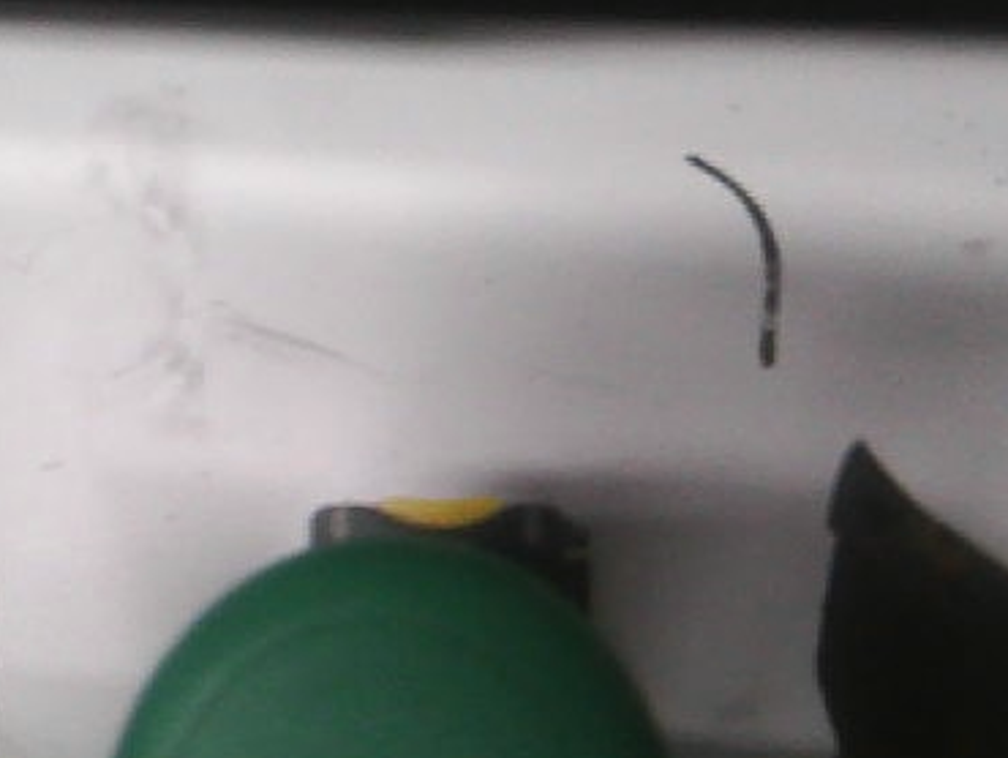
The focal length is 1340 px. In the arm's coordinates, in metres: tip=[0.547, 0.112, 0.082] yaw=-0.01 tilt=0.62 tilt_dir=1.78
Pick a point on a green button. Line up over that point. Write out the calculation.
Green button: pixel (396, 740)
Going straight down, the gripper lands at: (401, 612)
Gap right in the picture ≈ 0.004 m
Gap up in the picture ≈ -0.007 m
Picture right, in the arm's axes = (cos(yaw), sin(yaw)) = (cos(-0.01), sin(-0.01)) = (1.000, -0.010)
Picture up, in the arm's axes = (-sin(yaw), cos(yaw)) = (0.010, 1.000)
Move = gap right × picture right + gap up × picture up = 0.004 × (1.000, -0.010) + (-0.007) × (0.010, 1.000) = (0.004, -0.007) m
Goal = tip + move = (0.547, 0.112) + (0.004, -0.007) = (0.551, 0.105) m
Length of the move = √(0.004² + (-0.007)²) = 0.008 m
Already lined up (within 0.02 m)? 0.008 < 0.02, so yes
